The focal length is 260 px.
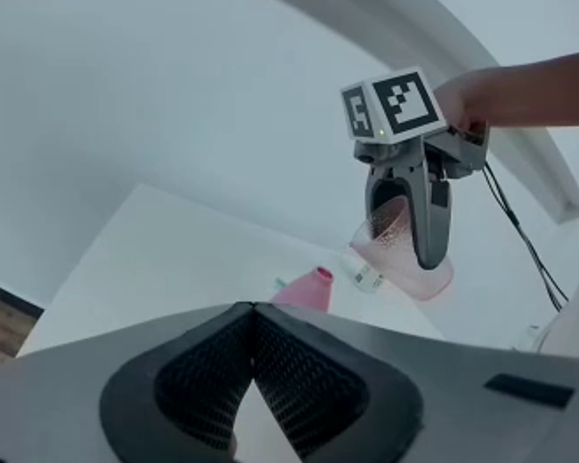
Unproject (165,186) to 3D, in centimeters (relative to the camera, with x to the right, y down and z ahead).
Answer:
(-32.8, -11.2, 64.8)

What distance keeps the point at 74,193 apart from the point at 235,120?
50.6 cm

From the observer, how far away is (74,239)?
0.656m

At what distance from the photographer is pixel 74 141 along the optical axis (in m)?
0.529

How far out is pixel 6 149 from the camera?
47.9 centimetres

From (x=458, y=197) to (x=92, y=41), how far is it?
49.97 inches

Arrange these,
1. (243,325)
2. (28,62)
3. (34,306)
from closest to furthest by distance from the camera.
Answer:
(243,325) → (28,62) → (34,306)

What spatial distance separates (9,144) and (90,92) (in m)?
0.317

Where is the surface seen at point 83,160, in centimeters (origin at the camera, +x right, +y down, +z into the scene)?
(-54.6, -17.1, 55.9)

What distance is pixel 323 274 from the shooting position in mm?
311

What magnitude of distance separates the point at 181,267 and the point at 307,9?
2.175 feet

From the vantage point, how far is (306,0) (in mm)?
509

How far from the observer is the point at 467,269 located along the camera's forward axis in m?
1.150

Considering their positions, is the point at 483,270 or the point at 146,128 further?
the point at 483,270

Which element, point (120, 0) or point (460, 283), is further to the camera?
point (460, 283)

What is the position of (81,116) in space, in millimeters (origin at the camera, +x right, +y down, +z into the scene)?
(-528, -276, 506)

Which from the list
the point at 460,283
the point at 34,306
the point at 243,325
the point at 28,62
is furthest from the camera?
the point at 460,283

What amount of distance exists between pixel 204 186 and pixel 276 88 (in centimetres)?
32.2

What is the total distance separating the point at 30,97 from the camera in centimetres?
43.9

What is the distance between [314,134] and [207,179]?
0.315 metres

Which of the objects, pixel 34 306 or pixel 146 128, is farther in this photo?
pixel 34 306

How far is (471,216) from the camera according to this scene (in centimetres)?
99.7

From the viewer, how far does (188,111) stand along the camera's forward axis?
573 millimetres
